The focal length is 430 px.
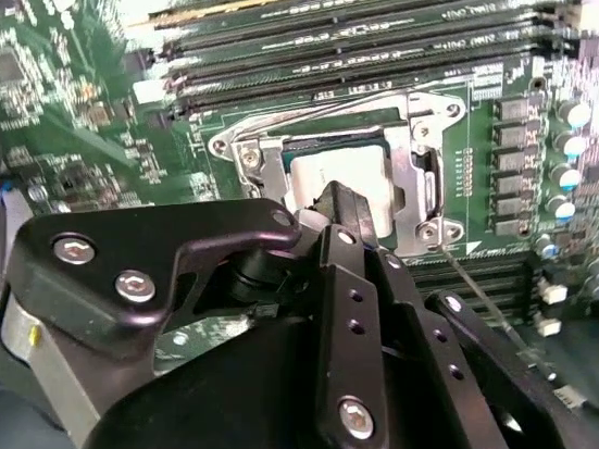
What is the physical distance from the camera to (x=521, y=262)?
20.0cm

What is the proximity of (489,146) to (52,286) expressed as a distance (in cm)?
16.6

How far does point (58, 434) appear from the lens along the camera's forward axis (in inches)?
8.73

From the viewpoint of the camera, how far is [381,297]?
11.0 cm

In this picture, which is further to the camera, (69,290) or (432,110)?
(432,110)

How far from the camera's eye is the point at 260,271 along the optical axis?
0.109 metres

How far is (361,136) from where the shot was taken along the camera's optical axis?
17.4cm

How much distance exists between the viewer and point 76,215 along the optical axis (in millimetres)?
80

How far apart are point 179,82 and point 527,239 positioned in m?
0.167

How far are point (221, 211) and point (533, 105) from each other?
13.5 cm

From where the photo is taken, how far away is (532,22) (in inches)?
5.93

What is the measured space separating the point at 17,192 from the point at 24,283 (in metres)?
0.173

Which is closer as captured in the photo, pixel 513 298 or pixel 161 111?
pixel 161 111

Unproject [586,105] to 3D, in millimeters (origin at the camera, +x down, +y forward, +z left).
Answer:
(-44, 158, -107)

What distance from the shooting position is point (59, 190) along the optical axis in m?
0.198

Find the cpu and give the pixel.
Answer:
[331, 174]

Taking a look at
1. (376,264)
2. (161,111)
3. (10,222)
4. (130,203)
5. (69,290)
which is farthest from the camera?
(10,222)

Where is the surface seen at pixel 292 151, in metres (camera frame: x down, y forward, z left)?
(-0.030, 0.177, 0.003)
